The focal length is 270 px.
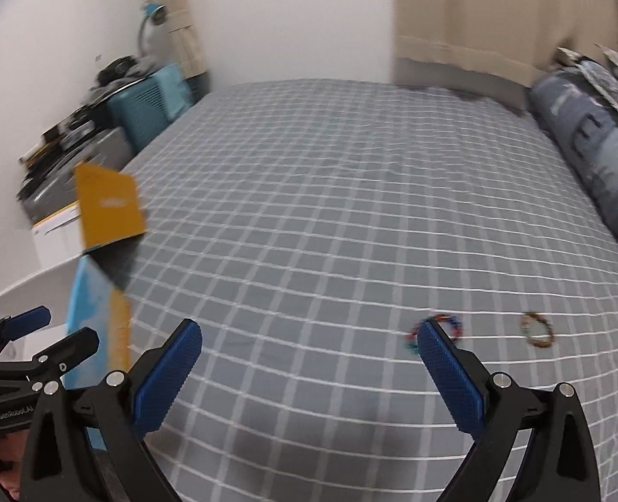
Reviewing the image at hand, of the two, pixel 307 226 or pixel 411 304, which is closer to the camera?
pixel 411 304

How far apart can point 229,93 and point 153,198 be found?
0.679 meters

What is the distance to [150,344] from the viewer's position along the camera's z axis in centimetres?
29.6

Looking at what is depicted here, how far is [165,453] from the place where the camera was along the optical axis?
200 millimetres

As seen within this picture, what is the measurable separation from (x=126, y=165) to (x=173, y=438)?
0.922m

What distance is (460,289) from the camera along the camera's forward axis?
12.70 inches

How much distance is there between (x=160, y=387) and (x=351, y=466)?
0.223m

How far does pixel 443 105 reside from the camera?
74.3 cm

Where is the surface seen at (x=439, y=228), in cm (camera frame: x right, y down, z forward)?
(21.9, -3.7, 41.2)

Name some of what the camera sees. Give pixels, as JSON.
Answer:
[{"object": "brownish bracelet", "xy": [536, 335]}]

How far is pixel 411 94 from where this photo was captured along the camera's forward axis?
80.5 centimetres

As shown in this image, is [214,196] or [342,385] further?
[214,196]

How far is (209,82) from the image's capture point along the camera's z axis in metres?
1.043

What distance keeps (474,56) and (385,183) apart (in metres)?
0.651

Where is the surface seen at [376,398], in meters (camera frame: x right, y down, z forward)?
(0.068, 0.151, 0.240)

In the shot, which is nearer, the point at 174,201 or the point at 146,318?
the point at 146,318

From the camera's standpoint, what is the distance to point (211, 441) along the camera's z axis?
216 mm

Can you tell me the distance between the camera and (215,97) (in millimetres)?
971
